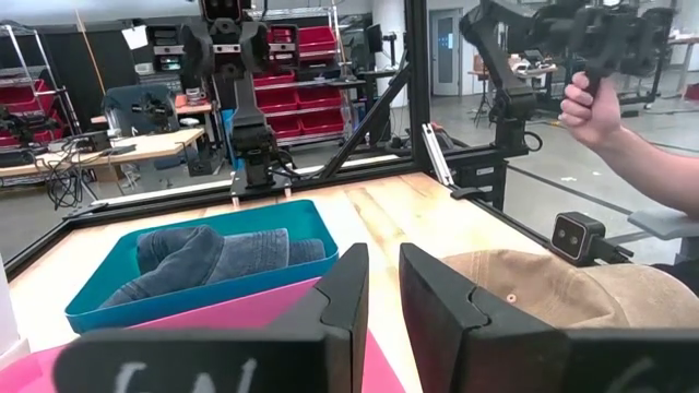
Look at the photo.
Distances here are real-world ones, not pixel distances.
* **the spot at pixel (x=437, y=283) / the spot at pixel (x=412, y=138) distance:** 30 inches
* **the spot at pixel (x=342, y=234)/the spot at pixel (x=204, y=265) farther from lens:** the spot at pixel (x=342, y=234)
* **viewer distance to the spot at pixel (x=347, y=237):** 22 inches
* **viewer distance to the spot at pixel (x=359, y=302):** 3 inches
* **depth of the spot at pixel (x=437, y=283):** 3 inches
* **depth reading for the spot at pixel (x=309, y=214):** 20 inches
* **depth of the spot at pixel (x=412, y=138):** 32 inches
